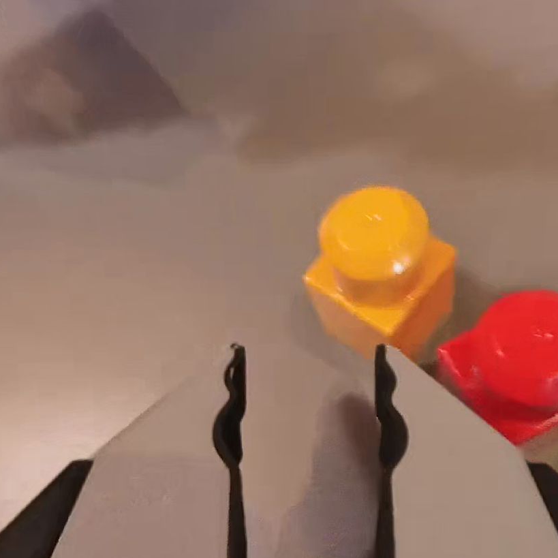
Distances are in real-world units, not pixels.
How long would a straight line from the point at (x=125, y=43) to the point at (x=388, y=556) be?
0.269 meters

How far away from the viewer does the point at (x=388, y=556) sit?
0.069 meters

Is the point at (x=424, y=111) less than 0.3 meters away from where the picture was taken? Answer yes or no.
yes

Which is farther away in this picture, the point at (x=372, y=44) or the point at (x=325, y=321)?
the point at (x=372, y=44)

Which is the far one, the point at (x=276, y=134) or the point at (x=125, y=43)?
the point at (x=125, y=43)

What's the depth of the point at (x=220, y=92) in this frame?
0.255 meters

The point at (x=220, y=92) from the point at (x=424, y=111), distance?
0.086 meters

